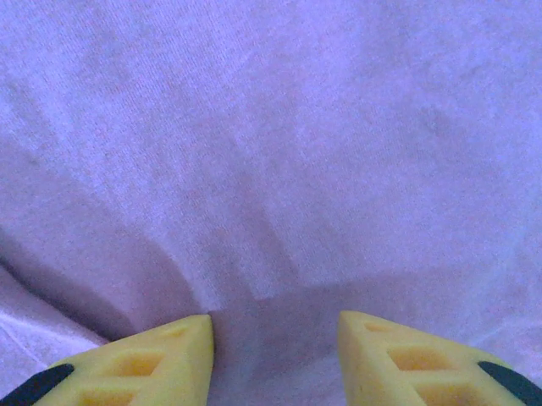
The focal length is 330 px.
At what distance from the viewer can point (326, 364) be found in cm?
10.5

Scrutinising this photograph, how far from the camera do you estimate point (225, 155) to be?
8.4 centimetres

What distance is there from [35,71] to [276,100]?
0.054 metres

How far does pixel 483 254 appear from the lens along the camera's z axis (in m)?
0.108

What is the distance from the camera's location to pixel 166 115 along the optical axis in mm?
79

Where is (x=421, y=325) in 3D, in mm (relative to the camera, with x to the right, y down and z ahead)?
(49, 40, 109)

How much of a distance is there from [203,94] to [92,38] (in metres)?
0.026

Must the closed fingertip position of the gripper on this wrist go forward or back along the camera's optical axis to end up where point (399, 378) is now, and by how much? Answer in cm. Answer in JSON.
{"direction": "back", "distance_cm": 3.5}

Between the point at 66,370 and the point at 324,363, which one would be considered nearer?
the point at 66,370

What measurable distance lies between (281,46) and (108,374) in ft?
0.269

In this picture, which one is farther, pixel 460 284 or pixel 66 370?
pixel 460 284

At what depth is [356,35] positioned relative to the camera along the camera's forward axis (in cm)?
8.4

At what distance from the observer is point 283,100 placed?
8.4cm

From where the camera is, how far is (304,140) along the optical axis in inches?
3.45

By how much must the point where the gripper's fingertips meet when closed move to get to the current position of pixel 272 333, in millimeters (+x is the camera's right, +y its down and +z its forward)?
(-1, 3, 5)

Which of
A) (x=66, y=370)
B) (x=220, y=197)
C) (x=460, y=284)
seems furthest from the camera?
(x=460, y=284)

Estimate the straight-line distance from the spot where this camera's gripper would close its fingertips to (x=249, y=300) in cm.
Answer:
1.1

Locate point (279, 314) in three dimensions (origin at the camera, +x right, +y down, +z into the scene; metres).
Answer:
(0.002, 0.033, 0.097)

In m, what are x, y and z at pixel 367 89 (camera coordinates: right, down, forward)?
(0.025, -0.031, 0.088)

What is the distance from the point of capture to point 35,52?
0.070 m

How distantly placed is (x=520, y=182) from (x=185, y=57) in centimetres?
10.8

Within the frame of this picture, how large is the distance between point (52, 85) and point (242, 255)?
6.0 centimetres

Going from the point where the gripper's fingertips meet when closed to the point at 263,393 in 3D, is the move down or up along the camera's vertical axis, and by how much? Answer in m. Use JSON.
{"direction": "down", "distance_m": 0.024}

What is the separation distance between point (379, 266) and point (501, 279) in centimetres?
4.6

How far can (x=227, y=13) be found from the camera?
7.7 centimetres

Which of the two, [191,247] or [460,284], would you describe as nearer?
[191,247]

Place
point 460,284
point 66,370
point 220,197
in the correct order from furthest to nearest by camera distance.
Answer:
point 460,284 → point 220,197 → point 66,370
